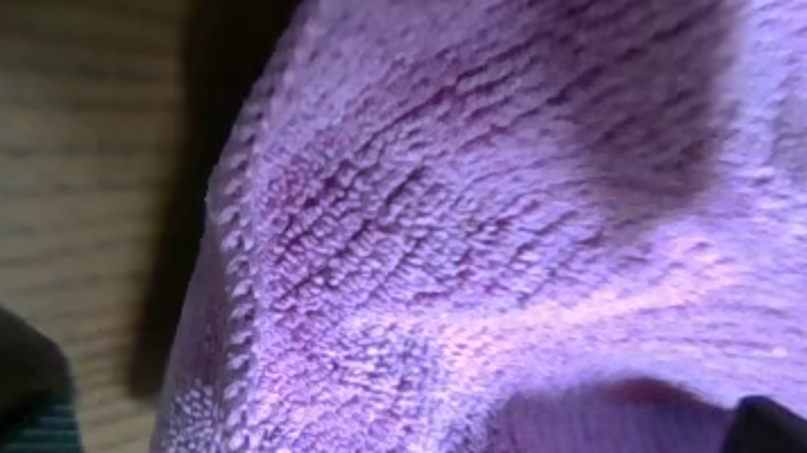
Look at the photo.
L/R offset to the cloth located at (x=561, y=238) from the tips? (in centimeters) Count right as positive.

2.5

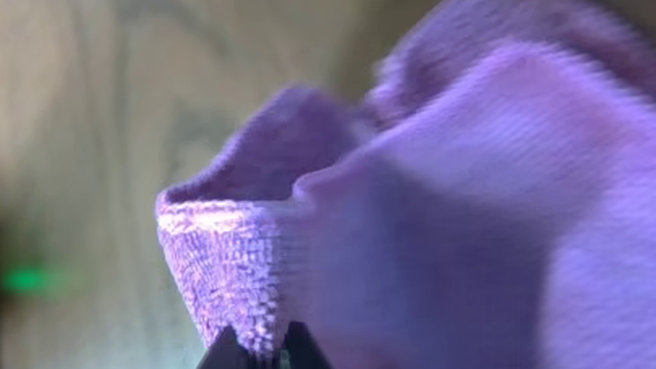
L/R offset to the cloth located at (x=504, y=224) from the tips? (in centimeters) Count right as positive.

5.7

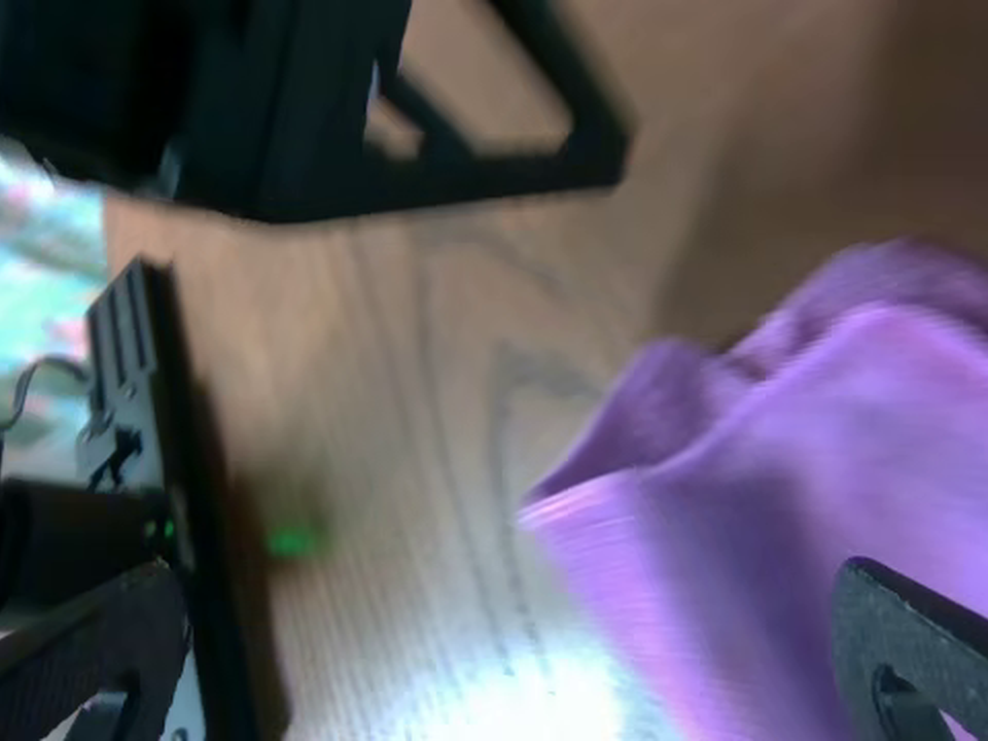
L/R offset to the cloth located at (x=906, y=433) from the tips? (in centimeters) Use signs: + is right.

9.8

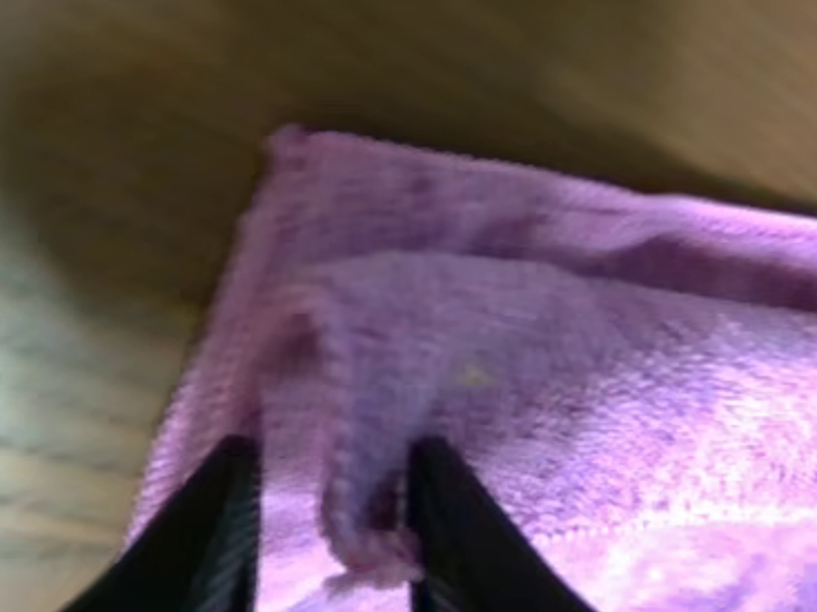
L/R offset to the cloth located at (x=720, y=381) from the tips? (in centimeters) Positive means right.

6.9

